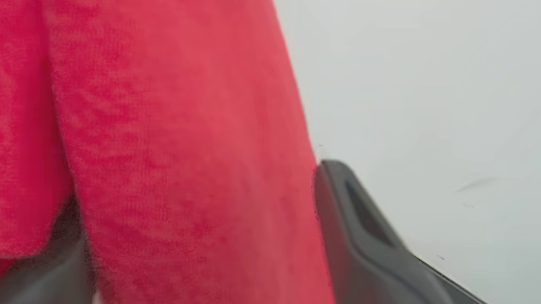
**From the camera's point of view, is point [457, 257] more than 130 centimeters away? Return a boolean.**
False

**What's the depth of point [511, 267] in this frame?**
58.0 centimeters.

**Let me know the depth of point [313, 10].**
It's 58.7 centimeters away.

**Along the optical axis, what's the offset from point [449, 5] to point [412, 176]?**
It's 10.1 centimeters deeper.

